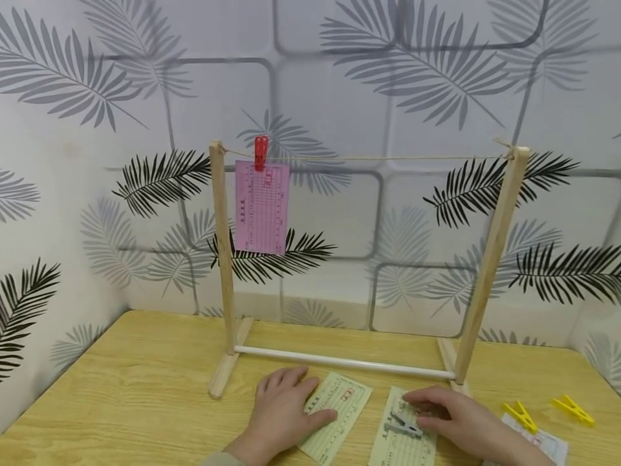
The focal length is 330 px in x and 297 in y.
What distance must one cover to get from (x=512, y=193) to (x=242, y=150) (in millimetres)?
428

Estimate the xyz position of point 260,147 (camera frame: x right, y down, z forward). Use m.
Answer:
(-0.072, -0.137, 0.480)

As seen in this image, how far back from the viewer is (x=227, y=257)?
54.6cm

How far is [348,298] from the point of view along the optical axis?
711 millimetres

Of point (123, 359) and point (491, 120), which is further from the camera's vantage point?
point (123, 359)

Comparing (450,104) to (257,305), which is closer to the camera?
(450,104)

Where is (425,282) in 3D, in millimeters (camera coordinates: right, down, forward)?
(228, 110, 678)

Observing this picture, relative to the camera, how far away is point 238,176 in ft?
1.670

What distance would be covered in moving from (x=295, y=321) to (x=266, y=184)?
0.404 m

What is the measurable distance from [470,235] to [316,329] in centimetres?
38.4

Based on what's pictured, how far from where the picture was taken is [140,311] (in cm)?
79.2

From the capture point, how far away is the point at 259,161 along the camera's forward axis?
1.595ft

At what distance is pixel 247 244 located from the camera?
1.794ft

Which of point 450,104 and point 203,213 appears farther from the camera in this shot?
point 203,213

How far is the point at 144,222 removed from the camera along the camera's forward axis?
27.08 inches

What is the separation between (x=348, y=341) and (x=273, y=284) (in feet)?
0.681

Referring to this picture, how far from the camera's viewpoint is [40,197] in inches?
21.84

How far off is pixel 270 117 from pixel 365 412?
573 mm

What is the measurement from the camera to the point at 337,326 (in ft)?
2.452

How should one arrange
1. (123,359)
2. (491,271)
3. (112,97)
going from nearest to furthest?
1. (491,271)
2. (112,97)
3. (123,359)

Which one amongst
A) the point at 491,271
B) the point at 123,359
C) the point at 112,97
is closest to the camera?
the point at 491,271

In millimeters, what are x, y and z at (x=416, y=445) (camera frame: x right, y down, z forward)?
(159, 353, 511)

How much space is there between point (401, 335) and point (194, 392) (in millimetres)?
430
